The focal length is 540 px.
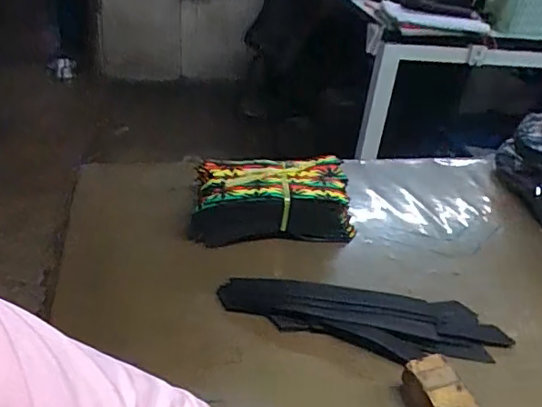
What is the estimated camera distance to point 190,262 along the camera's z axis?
62.3 centimetres

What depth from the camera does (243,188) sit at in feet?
2.10

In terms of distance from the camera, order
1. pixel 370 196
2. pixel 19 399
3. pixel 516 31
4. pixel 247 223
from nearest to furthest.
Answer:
1. pixel 19 399
2. pixel 247 223
3. pixel 370 196
4. pixel 516 31

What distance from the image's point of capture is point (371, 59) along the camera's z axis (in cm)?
166.5

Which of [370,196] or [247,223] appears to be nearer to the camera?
[247,223]

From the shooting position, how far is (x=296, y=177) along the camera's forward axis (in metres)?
0.67

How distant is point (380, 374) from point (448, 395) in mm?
76

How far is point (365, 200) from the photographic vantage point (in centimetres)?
82.2

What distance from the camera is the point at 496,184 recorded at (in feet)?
2.69

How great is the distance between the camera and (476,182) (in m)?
0.84

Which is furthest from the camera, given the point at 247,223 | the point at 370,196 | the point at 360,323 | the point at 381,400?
the point at 370,196

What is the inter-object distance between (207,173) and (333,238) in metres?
0.18

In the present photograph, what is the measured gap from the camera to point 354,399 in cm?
47.8

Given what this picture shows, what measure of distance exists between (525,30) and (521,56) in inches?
3.00

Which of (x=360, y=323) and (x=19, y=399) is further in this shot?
(x=360, y=323)

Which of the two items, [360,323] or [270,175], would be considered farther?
[270,175]

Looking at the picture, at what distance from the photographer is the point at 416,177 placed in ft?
2.71

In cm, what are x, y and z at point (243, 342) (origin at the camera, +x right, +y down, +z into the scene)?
(-2.7, 13.4, 51.9)

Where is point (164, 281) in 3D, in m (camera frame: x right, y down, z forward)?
(-0.118, 0.086, 0.590)

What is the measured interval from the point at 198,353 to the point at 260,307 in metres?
0.08

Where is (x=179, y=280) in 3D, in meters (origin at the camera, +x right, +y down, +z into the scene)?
(-0.101, 0.085, 0.590)

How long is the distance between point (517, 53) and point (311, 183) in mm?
1242

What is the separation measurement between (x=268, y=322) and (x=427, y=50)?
125.8 centimetres
